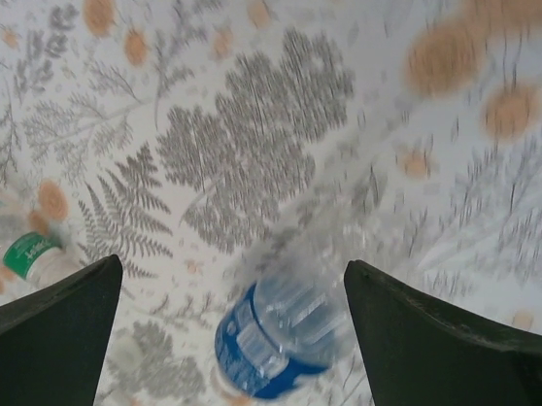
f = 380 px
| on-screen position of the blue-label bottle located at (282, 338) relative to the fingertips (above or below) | below |
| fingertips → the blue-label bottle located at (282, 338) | 81 mm |
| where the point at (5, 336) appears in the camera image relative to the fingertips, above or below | below |
